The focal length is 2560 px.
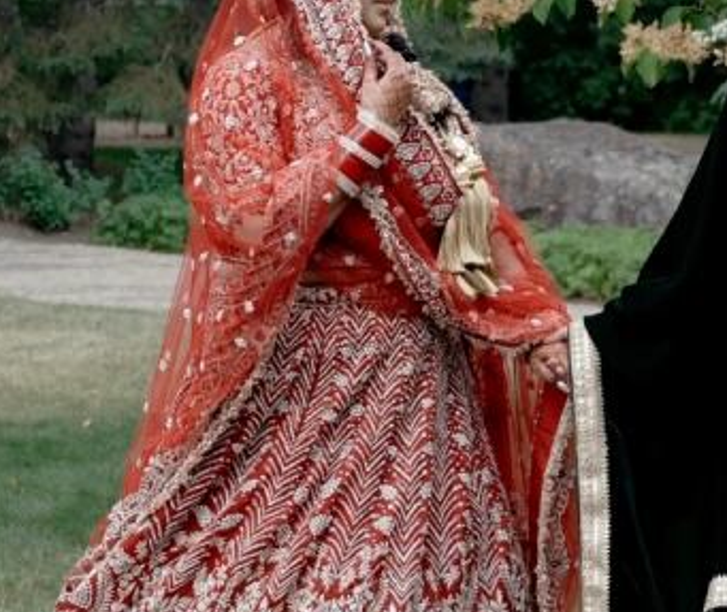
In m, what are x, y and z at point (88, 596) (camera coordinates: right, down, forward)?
(-0.52, 0.55, 4.90)

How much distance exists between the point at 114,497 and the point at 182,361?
196 inches

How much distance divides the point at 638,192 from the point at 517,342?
14535 millimetres

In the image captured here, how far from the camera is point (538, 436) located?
5082 mm

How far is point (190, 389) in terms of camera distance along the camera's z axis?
4.91 m

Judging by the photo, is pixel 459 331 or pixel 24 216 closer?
pixel 459 331

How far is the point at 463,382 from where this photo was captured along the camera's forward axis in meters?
4.98

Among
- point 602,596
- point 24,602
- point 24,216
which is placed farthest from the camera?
point 24,216

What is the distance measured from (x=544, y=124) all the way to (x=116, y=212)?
367 centimetres

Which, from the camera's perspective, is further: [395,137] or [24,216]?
[24,216]

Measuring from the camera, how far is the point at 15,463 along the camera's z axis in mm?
10620

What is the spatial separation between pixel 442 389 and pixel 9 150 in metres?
19.0

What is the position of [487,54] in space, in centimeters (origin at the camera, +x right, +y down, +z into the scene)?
(105, -215, 2184)

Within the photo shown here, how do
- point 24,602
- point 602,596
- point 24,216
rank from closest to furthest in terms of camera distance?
point 602,596, point 24,602, point 24,216

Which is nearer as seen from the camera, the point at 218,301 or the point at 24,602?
the point at 218,301

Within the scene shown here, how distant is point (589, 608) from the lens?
452cm

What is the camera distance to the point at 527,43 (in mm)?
27896

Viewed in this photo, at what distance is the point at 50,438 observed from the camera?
36.8 ft

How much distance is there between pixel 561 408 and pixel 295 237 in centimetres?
67

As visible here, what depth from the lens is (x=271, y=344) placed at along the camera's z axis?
191 inches

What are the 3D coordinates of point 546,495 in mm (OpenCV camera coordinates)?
(353, 365, 4935)

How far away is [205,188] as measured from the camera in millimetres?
4854

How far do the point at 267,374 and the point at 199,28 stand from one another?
710 inches
